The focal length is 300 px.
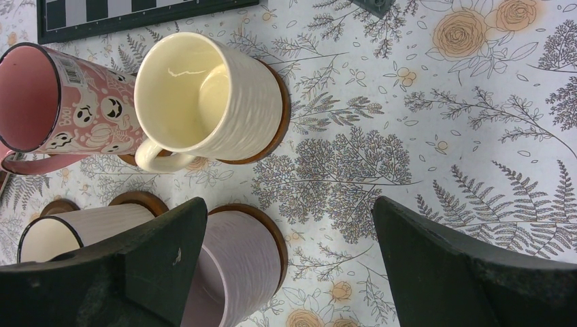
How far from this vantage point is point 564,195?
0.222 metres

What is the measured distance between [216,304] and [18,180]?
1.234ft

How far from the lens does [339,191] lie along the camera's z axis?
27.8 cm

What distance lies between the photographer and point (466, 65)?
24.1 cm

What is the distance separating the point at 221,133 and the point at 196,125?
3.74 inches

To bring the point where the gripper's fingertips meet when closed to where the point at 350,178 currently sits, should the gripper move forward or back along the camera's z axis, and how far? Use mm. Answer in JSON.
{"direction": "forward", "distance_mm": 125}

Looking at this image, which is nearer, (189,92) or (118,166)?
(189,92)

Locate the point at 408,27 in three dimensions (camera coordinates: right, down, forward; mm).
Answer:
(102, -122, 255)

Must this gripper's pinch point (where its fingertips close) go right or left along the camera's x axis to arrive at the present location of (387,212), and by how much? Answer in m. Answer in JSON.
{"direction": "right", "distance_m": 0.043}

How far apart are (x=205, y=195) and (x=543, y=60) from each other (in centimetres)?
32.6

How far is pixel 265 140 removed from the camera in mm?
271

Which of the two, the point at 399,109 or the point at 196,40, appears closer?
the point at 196,40

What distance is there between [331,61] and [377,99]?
0.188 ft

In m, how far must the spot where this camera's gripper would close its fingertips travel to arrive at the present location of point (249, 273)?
0.111

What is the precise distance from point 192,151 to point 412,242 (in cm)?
16.8

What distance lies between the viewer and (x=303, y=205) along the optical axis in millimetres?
290

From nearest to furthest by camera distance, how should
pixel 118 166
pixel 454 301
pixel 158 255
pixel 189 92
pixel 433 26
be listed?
pixel 454 301 < pixel 158 255 < pixel 433 26 < pixel 189 92 < pixel 118 166

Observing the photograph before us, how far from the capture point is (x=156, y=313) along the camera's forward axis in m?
0.095

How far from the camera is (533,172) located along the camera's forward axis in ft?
0.747

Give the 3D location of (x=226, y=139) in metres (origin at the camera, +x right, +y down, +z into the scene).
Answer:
(-0.049, -0.021, 0.222)

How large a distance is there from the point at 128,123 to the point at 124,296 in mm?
239

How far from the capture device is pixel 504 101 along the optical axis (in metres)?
0.233

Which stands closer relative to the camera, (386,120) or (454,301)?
(454,301)

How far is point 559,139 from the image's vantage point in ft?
0.728

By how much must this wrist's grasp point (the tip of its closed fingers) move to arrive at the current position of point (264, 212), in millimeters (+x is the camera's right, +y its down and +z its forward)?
(-27, 28, 154)

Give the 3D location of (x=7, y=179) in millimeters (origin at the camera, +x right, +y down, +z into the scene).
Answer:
(-427, 19, 438)

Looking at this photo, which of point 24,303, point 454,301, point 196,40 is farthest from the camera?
point 196,40
